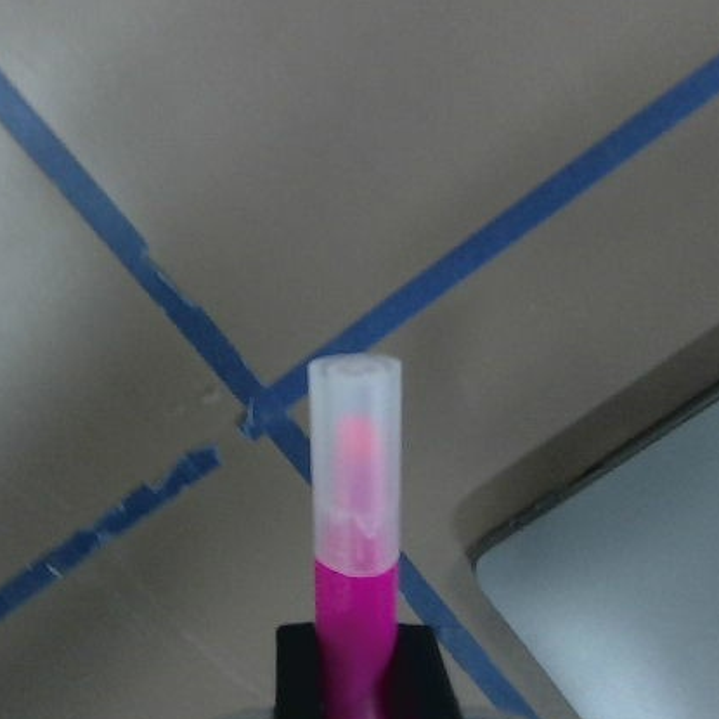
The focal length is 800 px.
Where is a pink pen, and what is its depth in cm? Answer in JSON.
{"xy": [354, 387], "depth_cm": 13.8}
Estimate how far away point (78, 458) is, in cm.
26.1
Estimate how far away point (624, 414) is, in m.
0.262
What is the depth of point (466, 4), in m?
0.227
